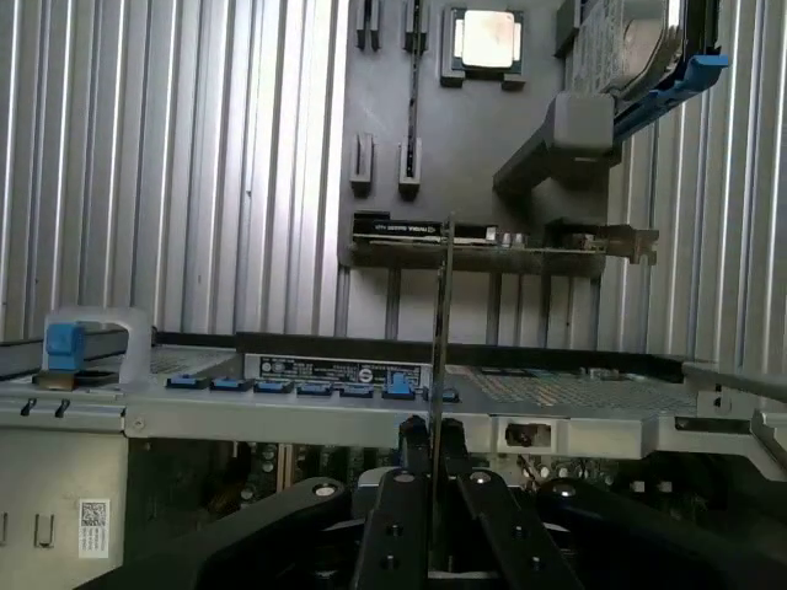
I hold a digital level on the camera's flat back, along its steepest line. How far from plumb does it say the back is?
~87 deg
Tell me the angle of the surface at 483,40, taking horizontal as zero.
~1 deg
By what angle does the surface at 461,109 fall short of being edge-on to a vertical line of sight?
~88 deg
